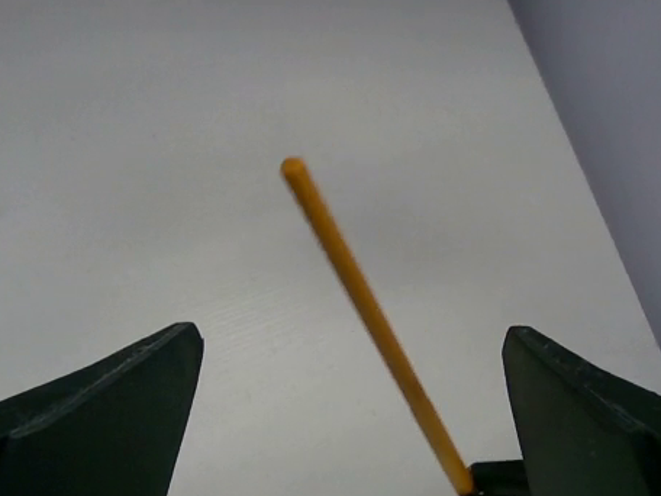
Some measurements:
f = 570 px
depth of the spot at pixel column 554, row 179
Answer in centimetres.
Around 64.0cm.
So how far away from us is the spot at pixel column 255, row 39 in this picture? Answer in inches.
Looks like 19.4in.
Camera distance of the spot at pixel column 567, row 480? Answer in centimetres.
Estimated at 9.8cm.
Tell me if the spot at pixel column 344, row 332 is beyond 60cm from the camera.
No.
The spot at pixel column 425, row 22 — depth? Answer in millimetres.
Depth: 606mm.
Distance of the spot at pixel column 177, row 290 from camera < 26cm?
No.
